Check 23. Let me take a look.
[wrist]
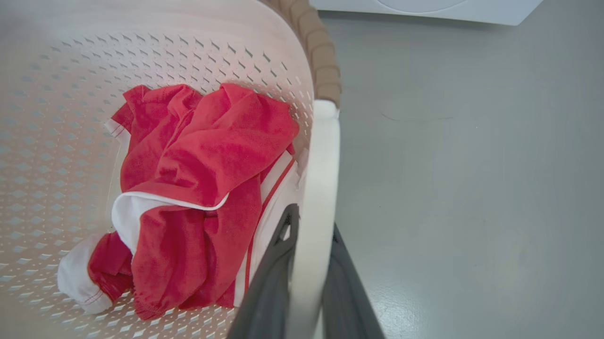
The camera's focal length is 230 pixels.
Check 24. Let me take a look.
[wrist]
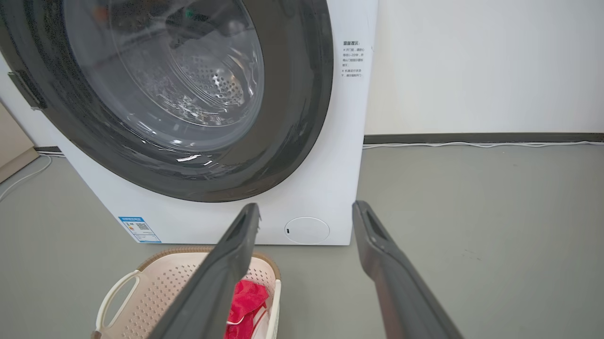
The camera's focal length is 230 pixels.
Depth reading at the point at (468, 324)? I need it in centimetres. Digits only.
44.6
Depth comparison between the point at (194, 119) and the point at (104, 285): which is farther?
point at (104, 285)
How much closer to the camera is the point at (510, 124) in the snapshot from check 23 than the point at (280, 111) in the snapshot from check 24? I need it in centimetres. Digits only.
14.2
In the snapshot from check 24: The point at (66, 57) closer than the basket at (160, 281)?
Yep.
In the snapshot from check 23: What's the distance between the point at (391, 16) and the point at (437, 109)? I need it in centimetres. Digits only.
10.6
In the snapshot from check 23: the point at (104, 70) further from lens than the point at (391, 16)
Nope.
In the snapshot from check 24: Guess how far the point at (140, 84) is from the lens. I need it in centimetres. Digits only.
38.9
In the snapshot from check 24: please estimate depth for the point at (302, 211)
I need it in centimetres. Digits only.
52.0
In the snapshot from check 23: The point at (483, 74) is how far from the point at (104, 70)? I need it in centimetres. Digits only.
33.5
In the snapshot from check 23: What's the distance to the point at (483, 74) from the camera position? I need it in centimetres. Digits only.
20.9
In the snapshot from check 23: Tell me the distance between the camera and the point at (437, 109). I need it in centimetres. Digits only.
21.6
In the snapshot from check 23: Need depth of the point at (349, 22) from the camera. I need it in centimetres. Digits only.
23.9
